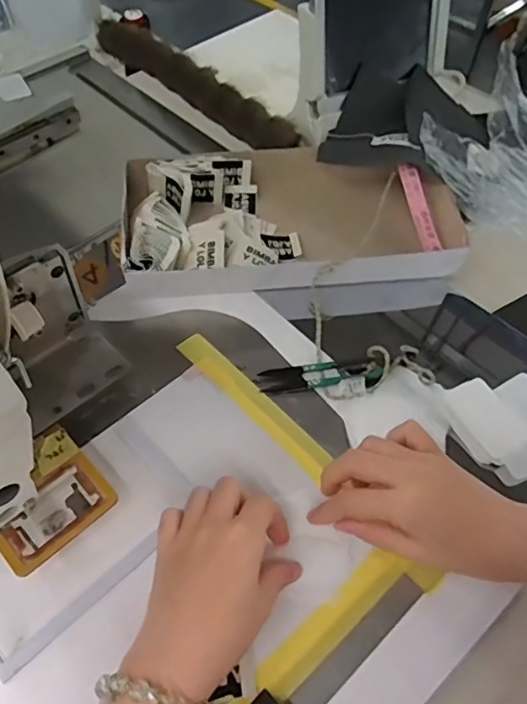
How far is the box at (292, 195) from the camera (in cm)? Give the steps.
Endpoints: (120, 224), (467, 243)
Physical size ≈ 34.0 cm
Size in the image = √((467 − 120)² + (243 − 224)²) = 348 px
Focal length ≈ 550 px
Depth = focal length × physical size ÷ size in the image = 550 × 34.0 ÷ 348 = 53.7 cm
